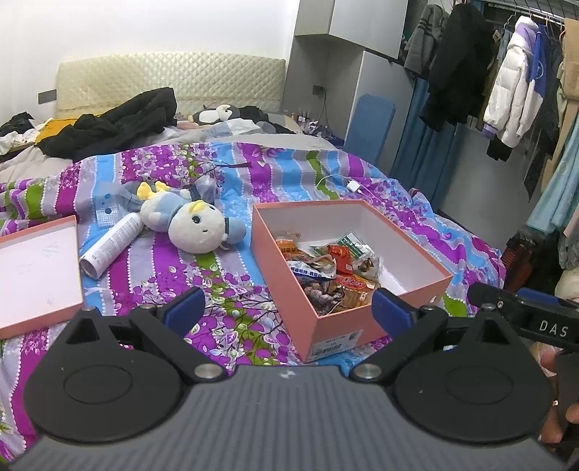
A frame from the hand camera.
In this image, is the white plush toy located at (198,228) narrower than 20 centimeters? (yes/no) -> Yes.
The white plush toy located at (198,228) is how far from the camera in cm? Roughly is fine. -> 56 centimeters.
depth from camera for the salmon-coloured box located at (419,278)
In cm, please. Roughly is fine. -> 54 centimeters.
